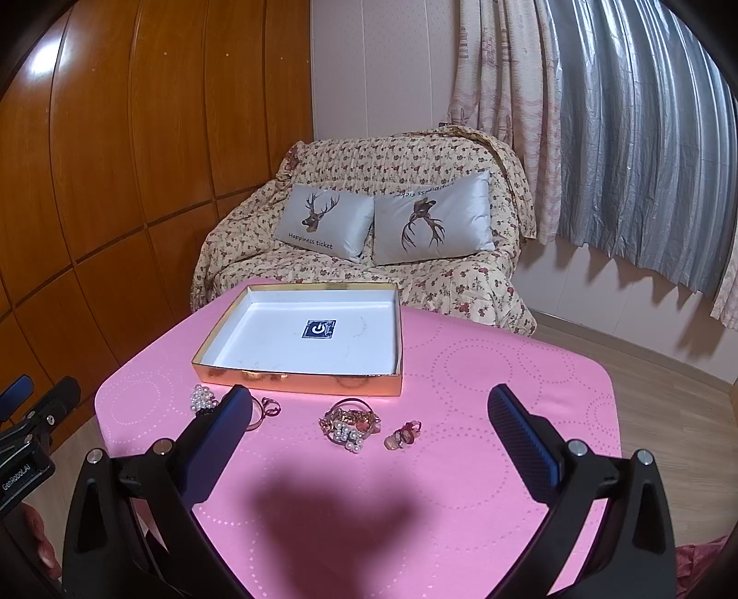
<question>Can you tell how far the point at column 482, row 437 is from the camera? Use centimeters.</question>
<answer>27.2</answer>
<question>depth from camera for the point at column 196, row 208
Use centimeters.</question>
<answer>107.8</answer>
<question>Judging from the image, how far is the point at column 217, row 336 from the point at column 180, row 233? Use centimeters.</question>
<answer>97.4</answer>
